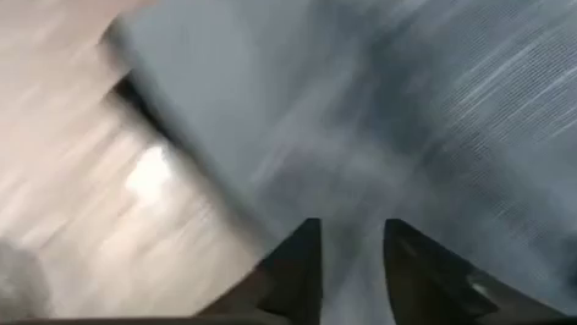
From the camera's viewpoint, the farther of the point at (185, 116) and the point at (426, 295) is the point at (185, 116).
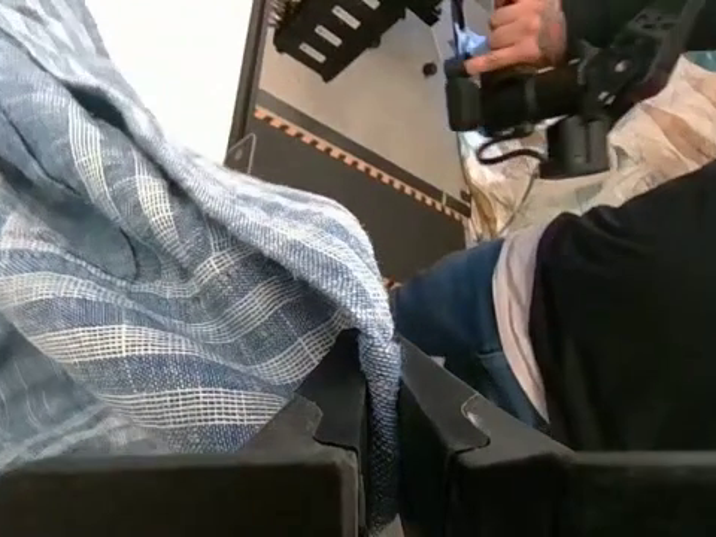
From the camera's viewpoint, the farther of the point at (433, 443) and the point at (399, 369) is the point at (399, 369).
